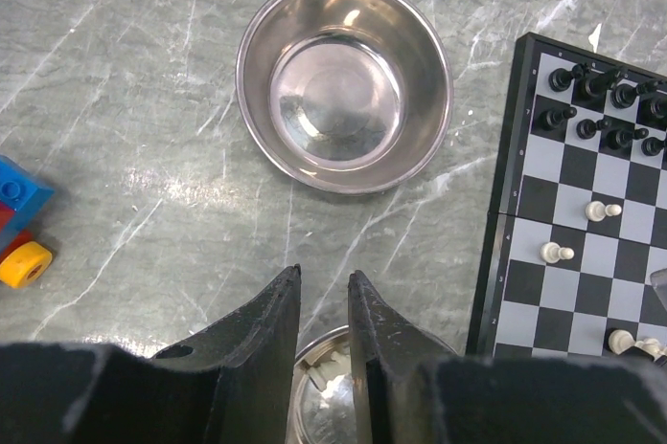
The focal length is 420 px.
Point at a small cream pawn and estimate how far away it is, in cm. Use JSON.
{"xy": [552, 253], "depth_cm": 30.7}
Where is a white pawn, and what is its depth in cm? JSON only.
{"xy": [597, 210], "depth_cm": 31.6}
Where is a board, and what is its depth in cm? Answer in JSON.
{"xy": [546, 310], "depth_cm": 31.5}
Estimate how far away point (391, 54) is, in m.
0.295
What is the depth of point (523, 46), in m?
0.316
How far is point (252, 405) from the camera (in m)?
0.072
